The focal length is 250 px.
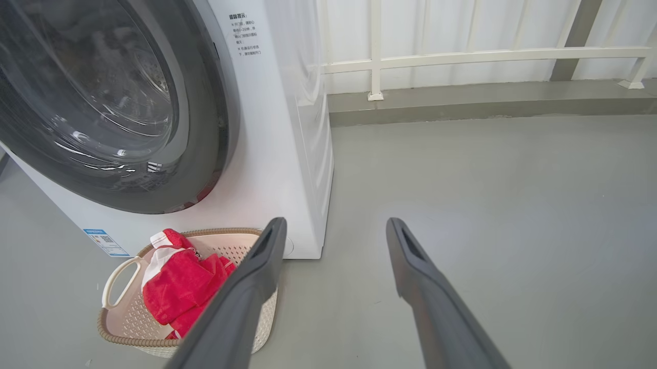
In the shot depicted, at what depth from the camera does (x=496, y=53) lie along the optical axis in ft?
3.560

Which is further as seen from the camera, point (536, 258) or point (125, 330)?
point (536, 258)

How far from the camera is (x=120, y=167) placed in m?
0.438

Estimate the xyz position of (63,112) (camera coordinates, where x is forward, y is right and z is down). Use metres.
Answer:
(0.432, -0.477, -0.129)

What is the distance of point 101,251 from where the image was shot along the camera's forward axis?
28.54 inches

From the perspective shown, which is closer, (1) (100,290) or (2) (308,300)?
(2) (308,300)

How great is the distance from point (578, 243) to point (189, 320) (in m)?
0.806

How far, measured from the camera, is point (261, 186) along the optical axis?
0.460m

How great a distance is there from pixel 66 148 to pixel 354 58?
1087mm

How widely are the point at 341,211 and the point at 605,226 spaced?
63.6cm

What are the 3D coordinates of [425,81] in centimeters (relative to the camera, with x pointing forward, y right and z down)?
(128.8, 50.5, -53.0)

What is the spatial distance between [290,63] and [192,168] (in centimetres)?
22.7

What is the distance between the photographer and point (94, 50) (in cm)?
37.1

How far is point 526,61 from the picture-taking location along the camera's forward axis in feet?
3.864

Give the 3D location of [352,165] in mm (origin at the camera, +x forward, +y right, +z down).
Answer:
(911, 93, -65)

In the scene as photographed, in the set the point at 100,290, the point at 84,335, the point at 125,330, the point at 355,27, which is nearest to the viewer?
the point at 125,330

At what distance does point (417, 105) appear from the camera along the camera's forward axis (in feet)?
3.732

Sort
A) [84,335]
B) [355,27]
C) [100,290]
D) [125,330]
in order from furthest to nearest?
[355,27]
[100,290]
[84,335]
[125,330]

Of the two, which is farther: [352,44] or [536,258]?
[352,44]

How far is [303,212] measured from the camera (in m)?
0.492

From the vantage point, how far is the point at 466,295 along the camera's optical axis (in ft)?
1.600

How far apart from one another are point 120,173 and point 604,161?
125.5 centimetres

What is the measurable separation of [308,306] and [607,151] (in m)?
1.027
